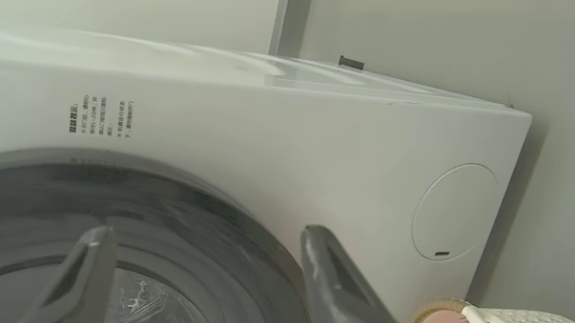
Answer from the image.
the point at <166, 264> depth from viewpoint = 0.39 m
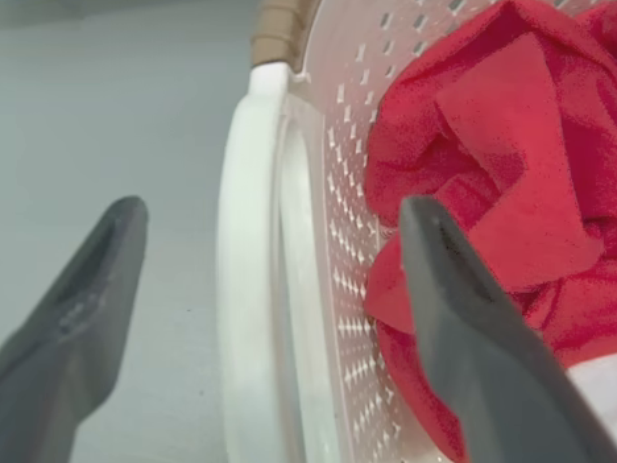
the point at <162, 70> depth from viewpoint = 0.31 m
